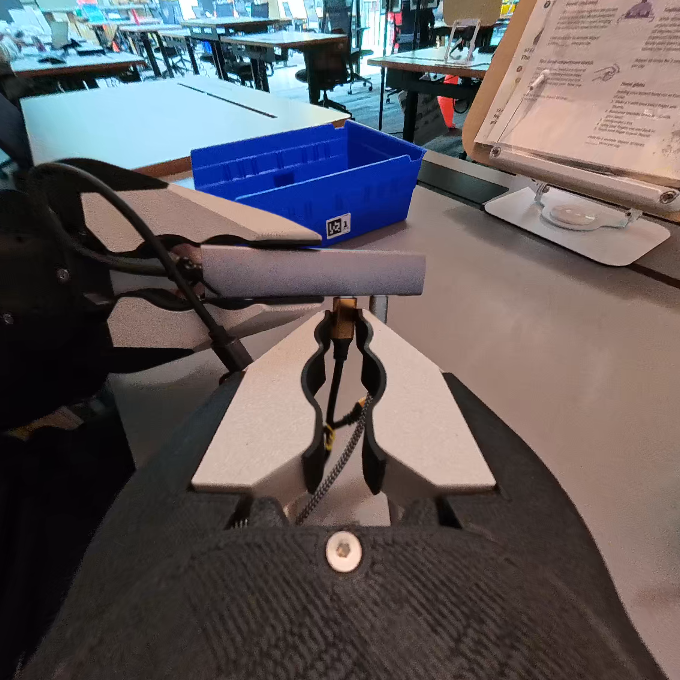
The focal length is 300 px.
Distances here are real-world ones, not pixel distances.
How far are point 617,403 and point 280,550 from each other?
334 millimetres

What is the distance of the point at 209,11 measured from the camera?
4.54 m

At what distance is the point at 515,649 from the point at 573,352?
343mm

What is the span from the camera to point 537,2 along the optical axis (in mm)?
363

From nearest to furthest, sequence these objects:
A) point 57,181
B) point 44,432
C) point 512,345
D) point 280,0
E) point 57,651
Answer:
point 57,651 < point 57,181 < point 512,345 < point 44,432 < point 280,0

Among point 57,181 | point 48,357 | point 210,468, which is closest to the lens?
point 210,468

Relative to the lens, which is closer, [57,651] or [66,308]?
[57,651]

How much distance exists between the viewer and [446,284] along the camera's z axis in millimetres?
384

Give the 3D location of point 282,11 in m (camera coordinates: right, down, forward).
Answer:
(-0.806, -4.686, 4.349)

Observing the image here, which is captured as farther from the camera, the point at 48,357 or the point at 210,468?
the point at 48,357

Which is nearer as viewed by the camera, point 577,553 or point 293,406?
point 577,553

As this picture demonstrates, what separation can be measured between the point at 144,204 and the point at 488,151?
463mm

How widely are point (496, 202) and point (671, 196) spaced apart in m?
0.25

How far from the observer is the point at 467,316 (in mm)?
344

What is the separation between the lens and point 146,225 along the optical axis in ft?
0.39

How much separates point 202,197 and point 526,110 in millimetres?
452

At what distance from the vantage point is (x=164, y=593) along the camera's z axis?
1.78 inches

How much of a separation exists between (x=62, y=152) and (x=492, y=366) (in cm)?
103.7

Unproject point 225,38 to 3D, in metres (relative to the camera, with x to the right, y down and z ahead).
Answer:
(-1.144, -3.039, 3.078)

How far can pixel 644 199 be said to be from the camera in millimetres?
310

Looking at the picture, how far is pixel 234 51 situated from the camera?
3.22 metres

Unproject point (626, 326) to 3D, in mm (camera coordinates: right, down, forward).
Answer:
(314, -14, 325)

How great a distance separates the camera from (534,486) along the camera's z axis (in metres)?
0.06
